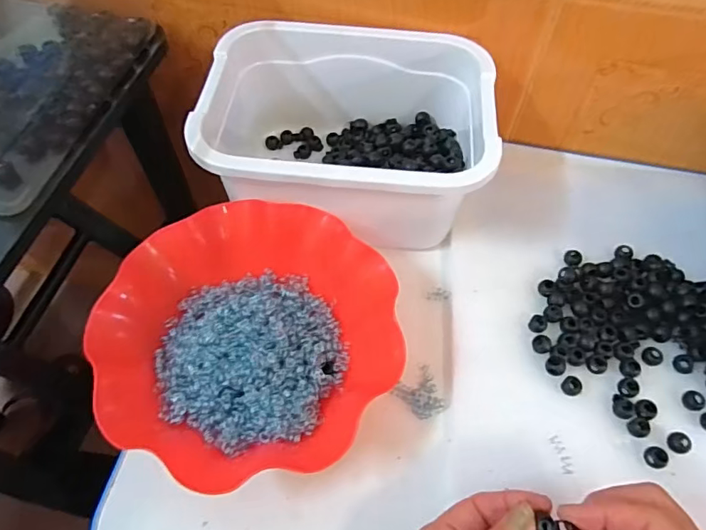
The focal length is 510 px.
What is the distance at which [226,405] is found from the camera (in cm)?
37.7

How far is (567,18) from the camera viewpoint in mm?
452

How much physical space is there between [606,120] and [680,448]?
0.323 metres

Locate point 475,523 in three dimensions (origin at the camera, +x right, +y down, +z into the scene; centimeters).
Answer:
(7.8, 16.3, 32.1)

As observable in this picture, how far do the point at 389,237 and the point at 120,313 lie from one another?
0.232 m

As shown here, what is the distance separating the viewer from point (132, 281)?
40.8 cm

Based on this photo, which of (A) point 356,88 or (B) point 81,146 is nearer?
(B) point 81,146

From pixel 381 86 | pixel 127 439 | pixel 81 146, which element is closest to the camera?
pixel 127 439

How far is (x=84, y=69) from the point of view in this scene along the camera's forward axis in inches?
18.00

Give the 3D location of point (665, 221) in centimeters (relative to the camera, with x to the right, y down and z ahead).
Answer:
(30.8, -4.3, 50.1)

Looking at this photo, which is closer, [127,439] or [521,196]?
[127,439]

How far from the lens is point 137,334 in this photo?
407 mm

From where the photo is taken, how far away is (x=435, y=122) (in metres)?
0.544

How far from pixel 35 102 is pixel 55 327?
233 mm

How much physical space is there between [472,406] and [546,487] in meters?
0.076

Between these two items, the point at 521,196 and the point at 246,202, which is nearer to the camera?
the point at 246,202

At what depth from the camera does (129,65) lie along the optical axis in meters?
0.480

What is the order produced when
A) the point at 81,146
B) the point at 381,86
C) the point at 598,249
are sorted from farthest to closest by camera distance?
1. the point at 381,86
2. the point at 598,249
3. the point at 81,146

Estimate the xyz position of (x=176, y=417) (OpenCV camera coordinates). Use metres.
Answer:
(-0.129, 0.110, 0.369)

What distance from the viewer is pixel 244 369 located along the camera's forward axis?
0.386 metres

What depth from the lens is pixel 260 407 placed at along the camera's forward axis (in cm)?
37.4

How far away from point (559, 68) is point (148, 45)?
40.2cm

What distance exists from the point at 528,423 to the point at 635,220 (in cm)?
24.3
